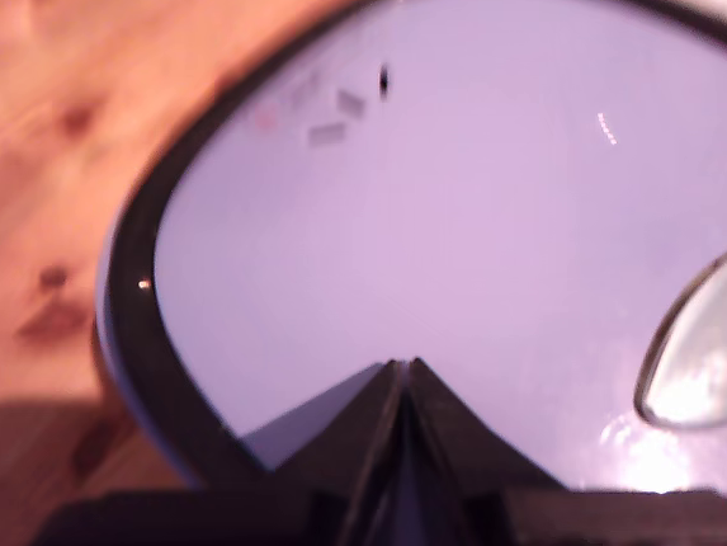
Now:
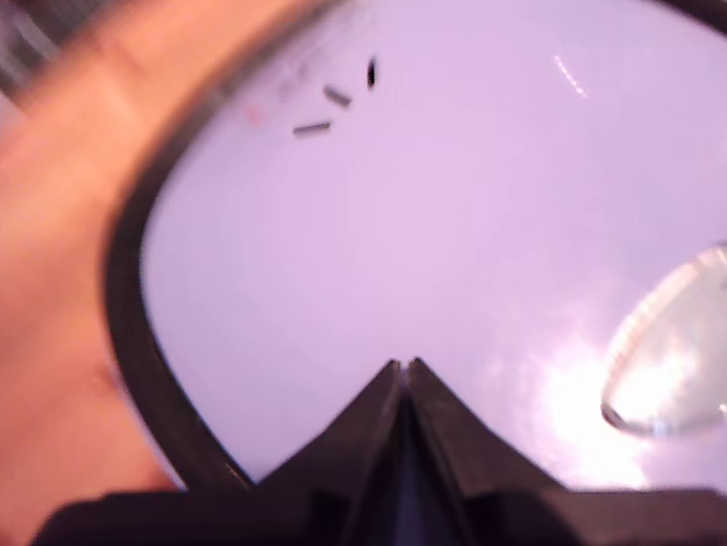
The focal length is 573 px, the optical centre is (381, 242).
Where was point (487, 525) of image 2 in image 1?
on the gripper
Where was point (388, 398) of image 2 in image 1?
on the gripper
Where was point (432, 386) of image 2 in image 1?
on the gripper
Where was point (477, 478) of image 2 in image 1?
on the gripper
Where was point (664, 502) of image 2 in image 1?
on the gripper
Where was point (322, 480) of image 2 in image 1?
on the gripper
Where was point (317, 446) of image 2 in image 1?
on the gripper
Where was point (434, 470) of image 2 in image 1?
on the gripper
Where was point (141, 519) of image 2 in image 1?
on the gripper
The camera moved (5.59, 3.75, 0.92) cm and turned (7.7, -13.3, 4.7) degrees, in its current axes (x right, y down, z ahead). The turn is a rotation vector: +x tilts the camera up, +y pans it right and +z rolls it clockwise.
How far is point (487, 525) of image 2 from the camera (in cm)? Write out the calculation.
Match in image 1: it moves with the camera, so can't triangulate
Depth by eye ≈ 6.2 cm
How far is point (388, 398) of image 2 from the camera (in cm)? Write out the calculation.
Match in image 1: it moves with the camera, so can't triangulate
Depth by eye ≈ 10.9 cm
